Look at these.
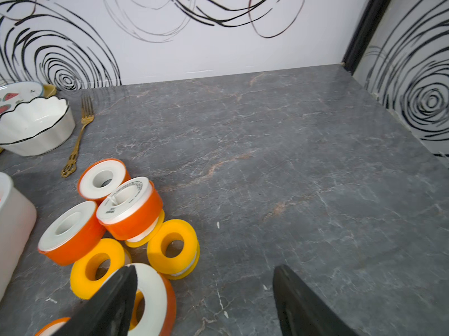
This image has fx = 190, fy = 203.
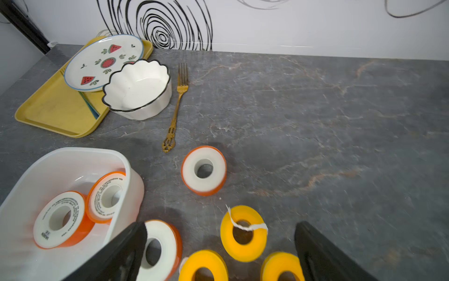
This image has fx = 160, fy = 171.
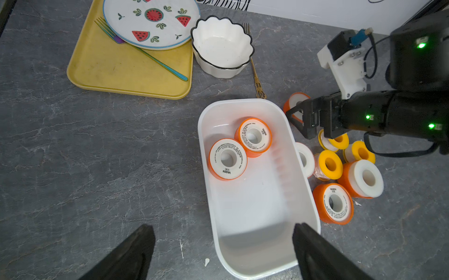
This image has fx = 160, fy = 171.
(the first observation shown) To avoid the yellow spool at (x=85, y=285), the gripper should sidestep right.
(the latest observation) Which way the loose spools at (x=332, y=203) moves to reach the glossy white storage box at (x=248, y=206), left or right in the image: left.
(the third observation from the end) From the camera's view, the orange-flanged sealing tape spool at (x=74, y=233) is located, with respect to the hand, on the left.
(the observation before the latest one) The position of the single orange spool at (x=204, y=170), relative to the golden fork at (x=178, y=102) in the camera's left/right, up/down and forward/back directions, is 0.06 m to the right, 0.12 m down and 0.07 m back.
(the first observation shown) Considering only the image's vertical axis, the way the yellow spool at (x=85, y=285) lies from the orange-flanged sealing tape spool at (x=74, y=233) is down.
